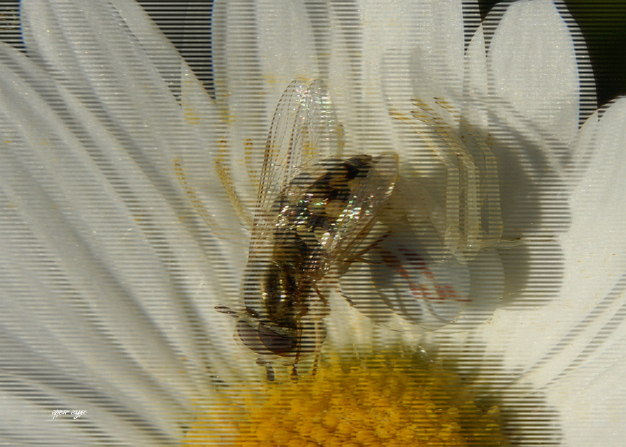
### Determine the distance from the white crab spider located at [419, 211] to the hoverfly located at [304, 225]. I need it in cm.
0.5 cm

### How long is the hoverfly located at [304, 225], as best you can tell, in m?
0.013 m

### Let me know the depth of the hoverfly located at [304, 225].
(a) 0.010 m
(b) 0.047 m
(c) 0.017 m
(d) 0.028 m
(b) 0.047 m

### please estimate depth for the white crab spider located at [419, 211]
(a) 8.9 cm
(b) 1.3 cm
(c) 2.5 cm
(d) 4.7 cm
(d) 4.7 cm

